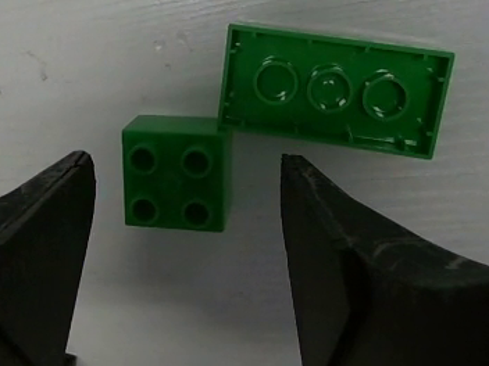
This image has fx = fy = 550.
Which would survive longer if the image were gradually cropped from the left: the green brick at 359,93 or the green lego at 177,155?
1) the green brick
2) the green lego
1
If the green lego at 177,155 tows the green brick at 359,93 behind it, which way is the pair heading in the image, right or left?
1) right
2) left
2
